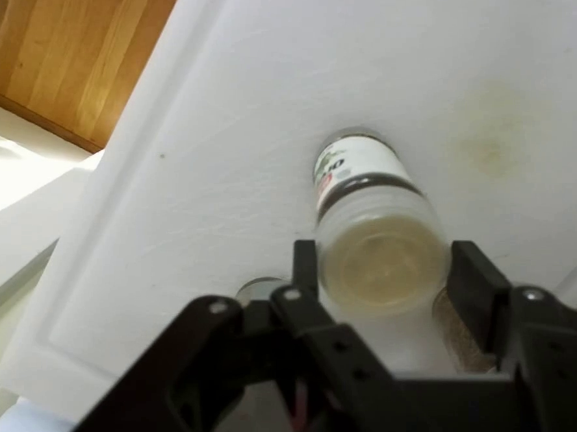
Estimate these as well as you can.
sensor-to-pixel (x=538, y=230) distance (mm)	272
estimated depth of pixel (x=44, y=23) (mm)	1183
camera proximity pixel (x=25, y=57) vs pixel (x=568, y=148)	pixel (x=568, y=148)
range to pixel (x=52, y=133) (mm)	1274
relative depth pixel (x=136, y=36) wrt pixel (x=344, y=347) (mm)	1088
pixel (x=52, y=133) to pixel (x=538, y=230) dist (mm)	1283
